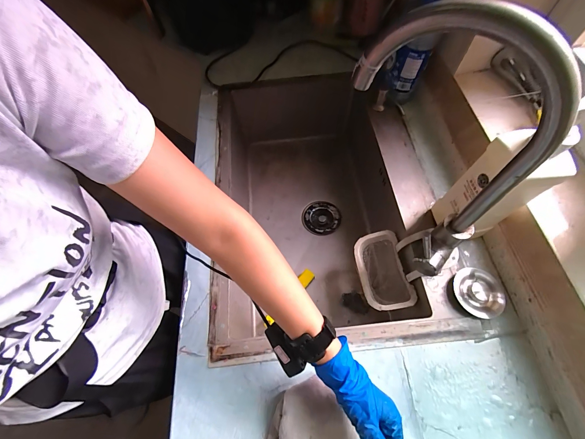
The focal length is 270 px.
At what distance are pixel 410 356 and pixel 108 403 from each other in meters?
0.468

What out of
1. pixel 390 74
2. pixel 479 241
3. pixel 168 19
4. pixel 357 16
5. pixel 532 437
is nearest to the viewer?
pixel 532 437

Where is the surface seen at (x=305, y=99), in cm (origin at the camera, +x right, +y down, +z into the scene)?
(3.9, -35.8, 81.3)

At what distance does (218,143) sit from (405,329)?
0.571 metres

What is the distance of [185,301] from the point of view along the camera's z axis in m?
0.496

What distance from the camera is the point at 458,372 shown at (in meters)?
0.423

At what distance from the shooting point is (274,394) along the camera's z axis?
423mm

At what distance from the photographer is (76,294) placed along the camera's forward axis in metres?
0.287

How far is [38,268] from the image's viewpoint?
7.08 inches

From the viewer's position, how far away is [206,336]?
1.520ft

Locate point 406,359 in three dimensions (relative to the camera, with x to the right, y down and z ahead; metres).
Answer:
(0.183, 0.226, 0.436)

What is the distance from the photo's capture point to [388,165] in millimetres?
623

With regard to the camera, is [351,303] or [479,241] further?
[351,303]

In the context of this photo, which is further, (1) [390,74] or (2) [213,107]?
(2) [213,107]

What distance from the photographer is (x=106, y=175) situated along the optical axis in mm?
205

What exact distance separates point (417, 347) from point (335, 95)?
68.2 cm

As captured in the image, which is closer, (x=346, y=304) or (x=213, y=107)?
(x=346, y=304)

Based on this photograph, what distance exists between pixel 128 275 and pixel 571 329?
2.051 ft

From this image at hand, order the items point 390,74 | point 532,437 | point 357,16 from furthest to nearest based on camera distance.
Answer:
point 357,16
point 390,74
point 532,437

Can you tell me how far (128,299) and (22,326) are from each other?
15.7cm

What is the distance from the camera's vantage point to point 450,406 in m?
0.407

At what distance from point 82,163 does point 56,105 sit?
0.043 meters

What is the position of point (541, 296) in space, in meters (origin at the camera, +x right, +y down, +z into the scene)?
(0.387, 0.119, 0.421)
